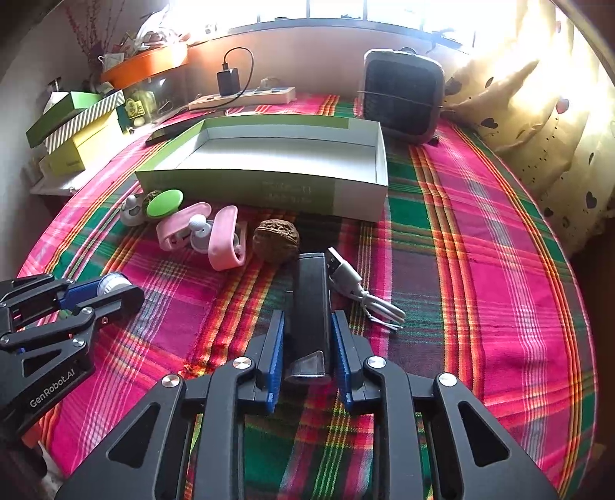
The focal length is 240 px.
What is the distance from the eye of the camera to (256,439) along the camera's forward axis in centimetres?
8.9

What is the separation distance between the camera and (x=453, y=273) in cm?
14.8

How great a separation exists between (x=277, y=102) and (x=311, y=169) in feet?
1.02

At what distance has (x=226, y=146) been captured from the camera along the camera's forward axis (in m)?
0.27

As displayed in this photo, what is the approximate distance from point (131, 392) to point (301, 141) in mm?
302

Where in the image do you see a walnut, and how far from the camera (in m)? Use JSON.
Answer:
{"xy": [276, 239], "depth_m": 0.143}

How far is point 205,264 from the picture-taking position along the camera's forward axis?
0.16 m

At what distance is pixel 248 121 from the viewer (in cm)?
26.8

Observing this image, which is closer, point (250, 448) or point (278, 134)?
point (250, 448)

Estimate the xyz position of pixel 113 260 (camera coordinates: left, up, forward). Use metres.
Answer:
(0.173, -0.002, 0.161)

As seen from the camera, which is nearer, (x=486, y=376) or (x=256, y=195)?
(x=486, y=376)

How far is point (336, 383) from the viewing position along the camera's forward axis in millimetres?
108

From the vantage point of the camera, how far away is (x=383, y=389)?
0.06 metres

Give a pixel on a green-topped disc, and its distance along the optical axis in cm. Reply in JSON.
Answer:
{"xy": [165, 204], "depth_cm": 15.7}

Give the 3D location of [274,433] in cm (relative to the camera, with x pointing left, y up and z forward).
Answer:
(1.5, -8.5, 9.1)

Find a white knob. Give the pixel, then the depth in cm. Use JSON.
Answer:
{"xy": [200, 227], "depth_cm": 14.1}

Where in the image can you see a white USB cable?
(358, 289)

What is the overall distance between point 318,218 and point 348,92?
49.9cm

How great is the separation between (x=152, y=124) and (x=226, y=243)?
60.0cm

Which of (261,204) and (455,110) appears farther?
(455,110)

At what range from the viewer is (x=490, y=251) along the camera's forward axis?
16.0 centimetres
